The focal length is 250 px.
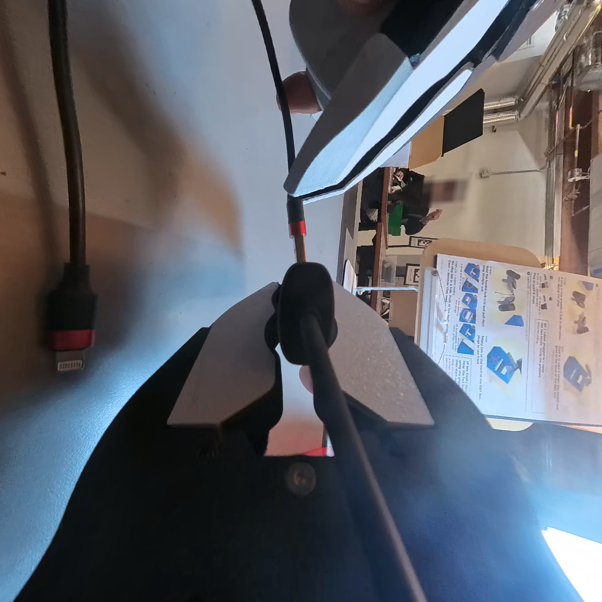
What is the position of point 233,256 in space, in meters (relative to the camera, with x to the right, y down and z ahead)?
(-0.043, -0.028, 0.160)

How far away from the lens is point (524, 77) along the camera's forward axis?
3.856 metres

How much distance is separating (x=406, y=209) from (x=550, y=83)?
3409mm

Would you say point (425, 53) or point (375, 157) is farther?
point (375, 157)

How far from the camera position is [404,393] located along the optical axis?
0.231ft

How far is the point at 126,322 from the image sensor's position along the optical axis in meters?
0.098

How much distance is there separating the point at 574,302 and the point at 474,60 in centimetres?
60.5

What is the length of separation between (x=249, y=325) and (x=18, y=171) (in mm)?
77

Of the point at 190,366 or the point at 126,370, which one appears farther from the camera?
the point at 126,370

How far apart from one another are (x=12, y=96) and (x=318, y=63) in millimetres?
88

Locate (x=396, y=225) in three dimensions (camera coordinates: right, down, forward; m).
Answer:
(0.782, -0.618, 2.069)

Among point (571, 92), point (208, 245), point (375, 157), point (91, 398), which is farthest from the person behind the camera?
point (571, 92)

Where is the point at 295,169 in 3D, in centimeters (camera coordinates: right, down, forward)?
(-0.2, -5.1, 9.9)

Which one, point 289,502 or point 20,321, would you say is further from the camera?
point 20,321

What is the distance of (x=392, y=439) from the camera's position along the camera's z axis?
0.061m

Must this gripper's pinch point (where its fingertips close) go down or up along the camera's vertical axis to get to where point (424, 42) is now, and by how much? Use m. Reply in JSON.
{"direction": "up", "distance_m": 0.060}

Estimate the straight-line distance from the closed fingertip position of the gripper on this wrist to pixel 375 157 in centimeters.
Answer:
7.2

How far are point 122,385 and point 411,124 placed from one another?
6.28 inches

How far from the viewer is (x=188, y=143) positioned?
12.0 cm

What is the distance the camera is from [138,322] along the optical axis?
10.3cm

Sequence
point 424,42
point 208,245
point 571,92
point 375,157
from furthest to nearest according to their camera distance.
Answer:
point 571,92, point 208,245, point 375,157, point 424,42

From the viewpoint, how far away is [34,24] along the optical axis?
0.225 ft

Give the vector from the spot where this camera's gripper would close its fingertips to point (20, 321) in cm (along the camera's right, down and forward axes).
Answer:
(-7.7, 1.4, -7.4)

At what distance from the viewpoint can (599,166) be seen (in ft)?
8.270

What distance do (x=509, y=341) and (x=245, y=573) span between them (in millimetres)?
583

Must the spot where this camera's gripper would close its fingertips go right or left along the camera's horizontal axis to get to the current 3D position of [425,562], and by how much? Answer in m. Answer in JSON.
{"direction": "right", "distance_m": 0.020}

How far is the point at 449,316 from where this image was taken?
0.465m
